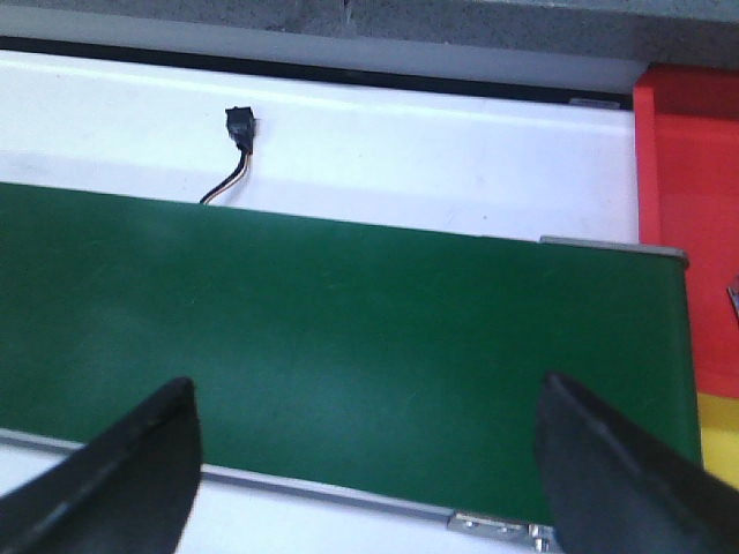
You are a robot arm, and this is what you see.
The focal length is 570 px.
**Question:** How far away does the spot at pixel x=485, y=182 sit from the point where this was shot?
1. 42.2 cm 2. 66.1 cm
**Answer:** 1

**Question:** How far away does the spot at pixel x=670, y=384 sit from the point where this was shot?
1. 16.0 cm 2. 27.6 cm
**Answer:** 2

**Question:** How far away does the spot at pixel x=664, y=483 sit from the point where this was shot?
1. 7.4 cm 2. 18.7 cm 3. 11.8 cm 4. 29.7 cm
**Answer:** 1

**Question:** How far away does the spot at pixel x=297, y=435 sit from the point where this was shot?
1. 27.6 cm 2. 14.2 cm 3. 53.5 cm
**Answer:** 1

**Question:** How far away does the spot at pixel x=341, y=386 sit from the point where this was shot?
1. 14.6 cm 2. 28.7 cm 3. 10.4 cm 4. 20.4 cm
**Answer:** 2

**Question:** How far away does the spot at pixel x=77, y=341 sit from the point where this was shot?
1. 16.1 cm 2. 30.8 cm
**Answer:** 2

